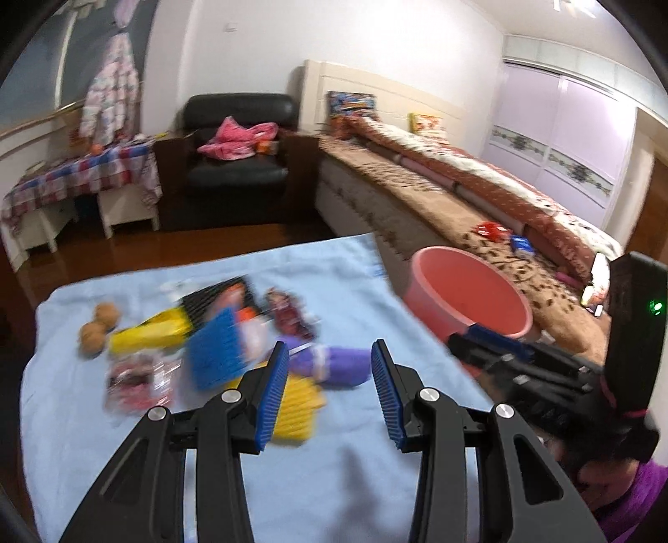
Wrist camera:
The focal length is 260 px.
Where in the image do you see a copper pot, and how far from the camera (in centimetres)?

The camera can't see the copper pot from here.

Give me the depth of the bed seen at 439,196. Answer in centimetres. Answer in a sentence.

Relative to the camera, the bed seen at 439,196 sits at a depth of 78.5 cm.

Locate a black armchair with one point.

238,167

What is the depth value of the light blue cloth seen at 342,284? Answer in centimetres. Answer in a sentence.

Judging by eye, the light blue cloth seen at 342,284 is 36.2 cm from the camera.

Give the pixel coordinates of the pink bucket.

459,288

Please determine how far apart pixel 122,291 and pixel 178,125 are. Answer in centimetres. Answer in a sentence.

Taking depth into account, pixel 122,291 and pixel 178,125 are 179.1 cm apart.

